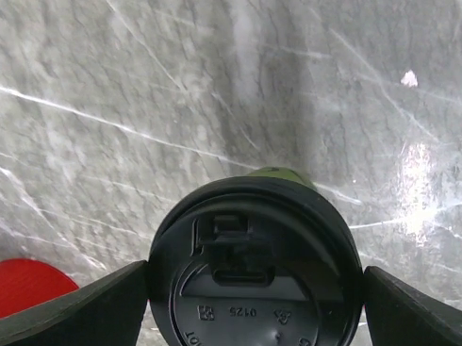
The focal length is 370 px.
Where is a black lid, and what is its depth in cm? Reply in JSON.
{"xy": [255, 304], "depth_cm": 13.8}
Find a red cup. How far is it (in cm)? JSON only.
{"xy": [17, 285], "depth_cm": 26.9}
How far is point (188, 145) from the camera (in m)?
0.248
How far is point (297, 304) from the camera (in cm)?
13.4
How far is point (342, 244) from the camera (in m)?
0.133
